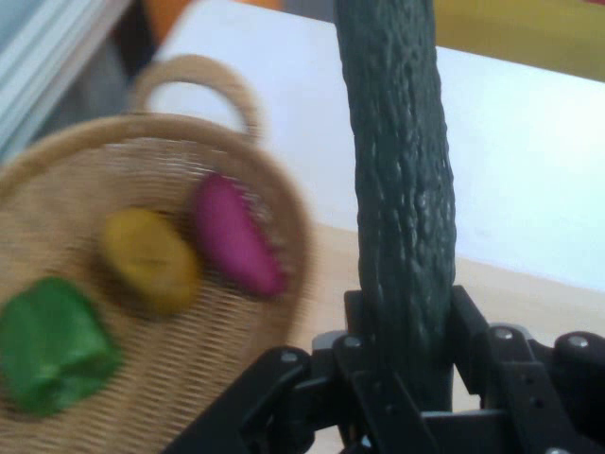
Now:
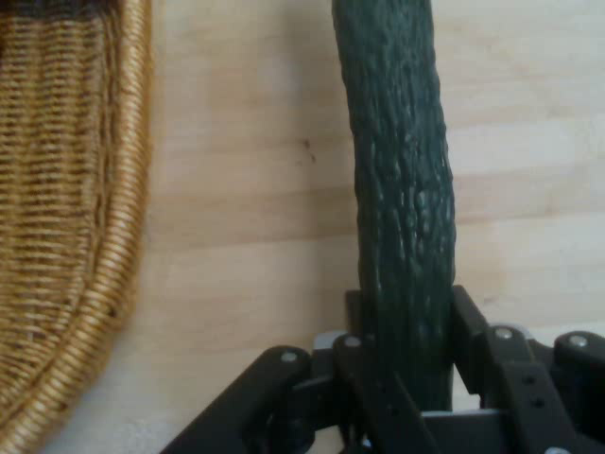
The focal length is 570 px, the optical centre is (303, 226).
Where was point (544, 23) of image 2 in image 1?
hidden
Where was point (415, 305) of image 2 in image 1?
moved
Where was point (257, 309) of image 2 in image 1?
out of view
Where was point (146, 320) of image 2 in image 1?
out of view
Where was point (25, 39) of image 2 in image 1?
[208, 300]
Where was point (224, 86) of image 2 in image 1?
hidden
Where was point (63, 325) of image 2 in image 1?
out of view
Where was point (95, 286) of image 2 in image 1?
out of view
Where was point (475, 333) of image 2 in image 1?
on the gripper
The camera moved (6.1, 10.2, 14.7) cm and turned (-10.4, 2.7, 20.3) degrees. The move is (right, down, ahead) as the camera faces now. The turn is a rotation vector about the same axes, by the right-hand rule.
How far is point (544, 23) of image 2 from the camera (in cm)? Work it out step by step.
Match in image 1: hidden, so can't triangulate
Depth ≈ 28.6 cm
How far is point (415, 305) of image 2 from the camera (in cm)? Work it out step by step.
Match in image 1: it moved, so can't triangulate
Depth ≈ 16.1 cm
